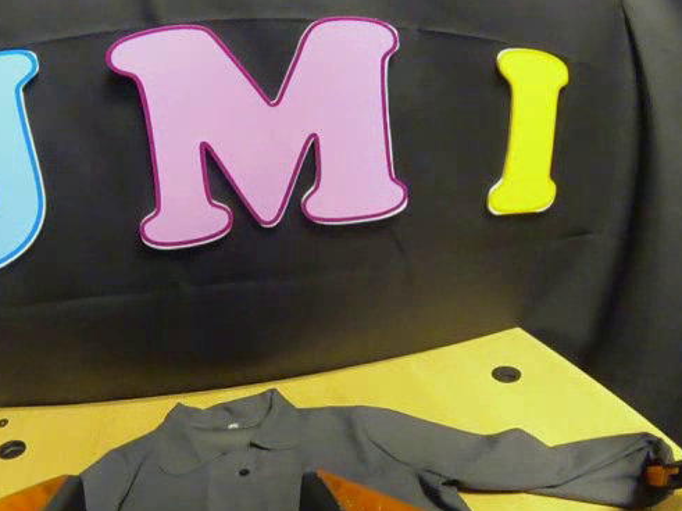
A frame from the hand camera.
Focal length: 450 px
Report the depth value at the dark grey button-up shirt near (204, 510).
17.7 inches

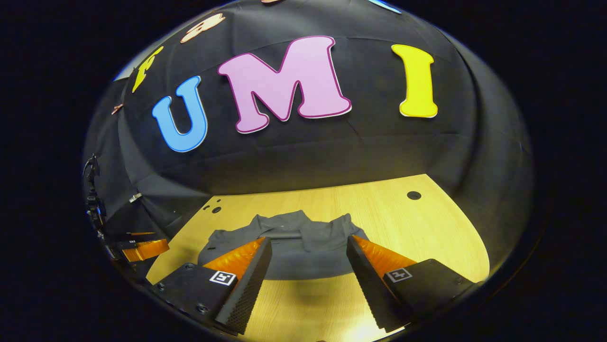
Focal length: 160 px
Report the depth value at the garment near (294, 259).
12.4 inches

